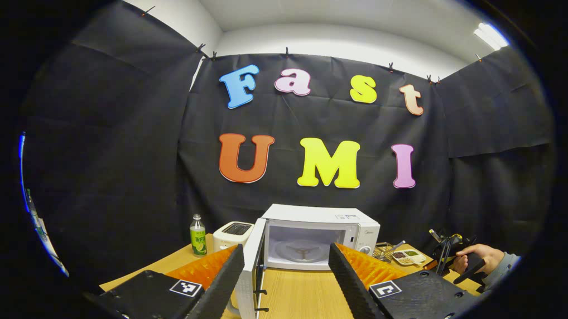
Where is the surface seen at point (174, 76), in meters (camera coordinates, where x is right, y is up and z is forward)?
(-0.646, 0.560, 0.798)

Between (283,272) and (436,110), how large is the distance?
1435 millimetres

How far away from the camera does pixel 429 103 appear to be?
0.898 meters

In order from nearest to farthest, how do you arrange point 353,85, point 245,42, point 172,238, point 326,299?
point 326,299
point 172,238
point 353,85
point 245,42

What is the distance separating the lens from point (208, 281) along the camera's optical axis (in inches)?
2.88

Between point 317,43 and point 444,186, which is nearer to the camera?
point 444,186

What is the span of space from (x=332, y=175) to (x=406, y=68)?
1.169 metres

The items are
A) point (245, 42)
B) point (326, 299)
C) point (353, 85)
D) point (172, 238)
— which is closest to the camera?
point (326, 299)

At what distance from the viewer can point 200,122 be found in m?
0.924

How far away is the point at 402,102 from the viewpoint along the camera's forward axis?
0.929 meters

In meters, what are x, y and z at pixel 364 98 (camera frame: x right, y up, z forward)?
(0.488, 0.432, 0.957)

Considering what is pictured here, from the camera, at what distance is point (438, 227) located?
73.8cm

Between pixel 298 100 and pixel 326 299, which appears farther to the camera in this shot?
pixel 298 100

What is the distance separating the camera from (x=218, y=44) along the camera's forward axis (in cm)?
128.7

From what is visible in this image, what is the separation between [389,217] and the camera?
31.82 inches

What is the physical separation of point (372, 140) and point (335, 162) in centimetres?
26.5

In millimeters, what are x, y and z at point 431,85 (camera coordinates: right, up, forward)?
(1147, 690, 922)

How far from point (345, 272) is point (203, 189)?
91.4 cm

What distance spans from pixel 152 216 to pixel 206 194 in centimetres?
34.4

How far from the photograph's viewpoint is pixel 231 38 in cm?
128.3

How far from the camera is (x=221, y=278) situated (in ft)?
0.261

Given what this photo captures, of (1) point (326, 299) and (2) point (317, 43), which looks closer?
(1) point (326, 299)

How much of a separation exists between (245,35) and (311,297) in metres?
2.046
